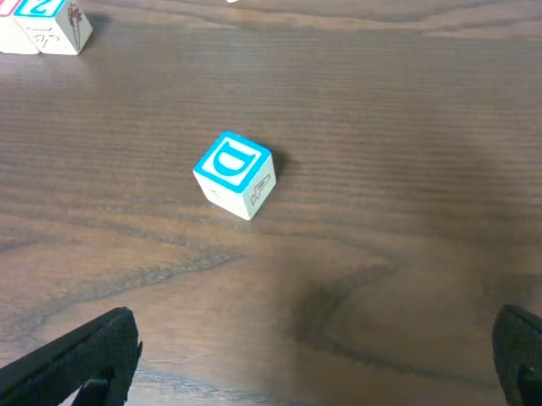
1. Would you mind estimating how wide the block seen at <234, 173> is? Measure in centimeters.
3.9
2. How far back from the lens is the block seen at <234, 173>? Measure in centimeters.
17.6
